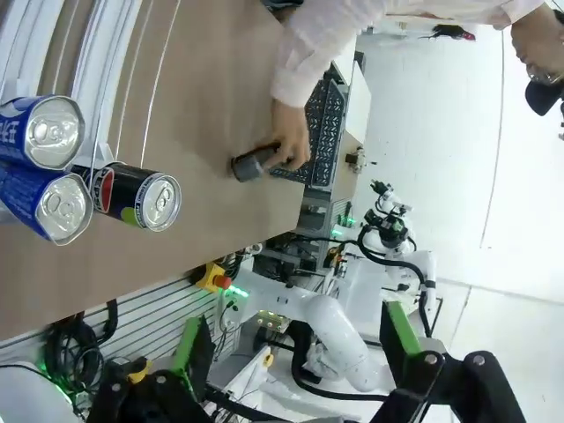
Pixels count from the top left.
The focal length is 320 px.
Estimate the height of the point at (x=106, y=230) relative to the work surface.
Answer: 0.000 meters
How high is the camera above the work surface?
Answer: 0.342 meters
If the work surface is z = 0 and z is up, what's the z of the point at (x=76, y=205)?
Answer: 0.136 meters
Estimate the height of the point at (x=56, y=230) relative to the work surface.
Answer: 0.137 meters
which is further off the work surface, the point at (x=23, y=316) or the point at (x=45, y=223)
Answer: The point at (x=45, y=223)
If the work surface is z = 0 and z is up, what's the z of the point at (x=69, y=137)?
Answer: 0.134 meters
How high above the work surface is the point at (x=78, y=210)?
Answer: 0.136 meters
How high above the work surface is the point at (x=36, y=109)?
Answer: 0.133 meters
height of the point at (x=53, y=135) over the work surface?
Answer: 0.134 meters
